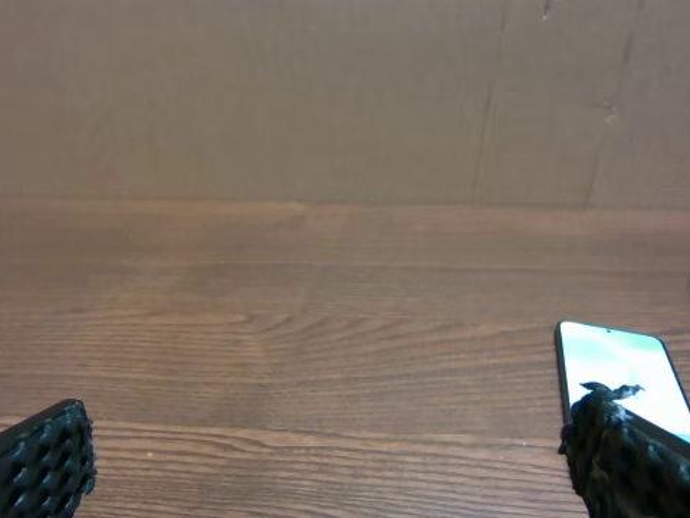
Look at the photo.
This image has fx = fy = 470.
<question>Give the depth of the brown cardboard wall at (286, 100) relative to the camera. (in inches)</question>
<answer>Depth: 22.3 in.</answer>
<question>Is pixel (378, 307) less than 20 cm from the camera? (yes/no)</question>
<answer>No.</answer>
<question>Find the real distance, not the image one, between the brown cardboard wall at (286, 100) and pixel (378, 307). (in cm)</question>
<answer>Roughly 29.7 cm in a straight line.</answer>
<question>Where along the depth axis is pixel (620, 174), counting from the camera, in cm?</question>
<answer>I'd estimate 60.7 cm.</answer>
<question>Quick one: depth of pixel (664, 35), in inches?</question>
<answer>21.0 in.</answer>
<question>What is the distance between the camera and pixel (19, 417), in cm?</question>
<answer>It's roughly 30.0 cm from the lens.</answer>
